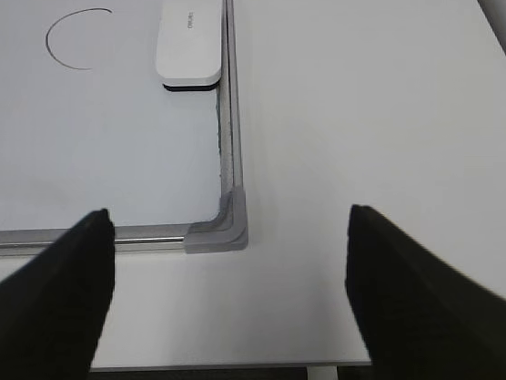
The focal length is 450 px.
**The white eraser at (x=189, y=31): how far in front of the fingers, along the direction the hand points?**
0.329 m

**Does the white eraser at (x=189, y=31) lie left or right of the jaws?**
left

